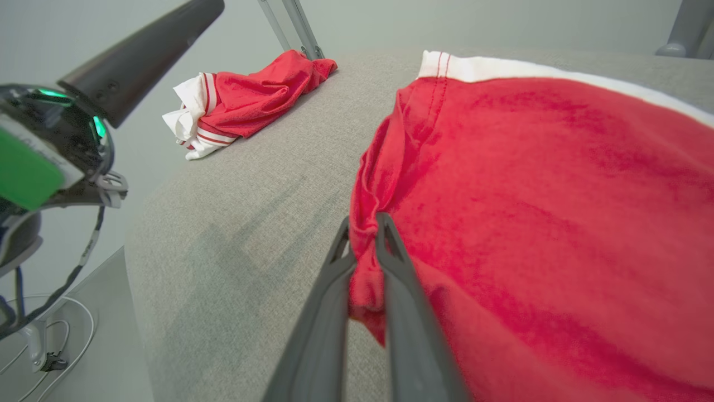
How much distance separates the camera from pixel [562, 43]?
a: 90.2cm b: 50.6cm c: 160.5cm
b
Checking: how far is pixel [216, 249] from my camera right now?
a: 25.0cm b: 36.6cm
a
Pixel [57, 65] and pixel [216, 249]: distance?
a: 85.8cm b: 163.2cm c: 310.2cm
a
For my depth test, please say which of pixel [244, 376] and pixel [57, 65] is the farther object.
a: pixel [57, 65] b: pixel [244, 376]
a
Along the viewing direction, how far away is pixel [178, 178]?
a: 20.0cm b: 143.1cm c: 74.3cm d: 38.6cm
d
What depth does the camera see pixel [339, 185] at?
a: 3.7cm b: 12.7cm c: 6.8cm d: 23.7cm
d
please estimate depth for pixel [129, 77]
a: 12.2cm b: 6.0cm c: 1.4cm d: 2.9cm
a
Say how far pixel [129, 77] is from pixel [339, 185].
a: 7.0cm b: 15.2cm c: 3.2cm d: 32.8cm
b
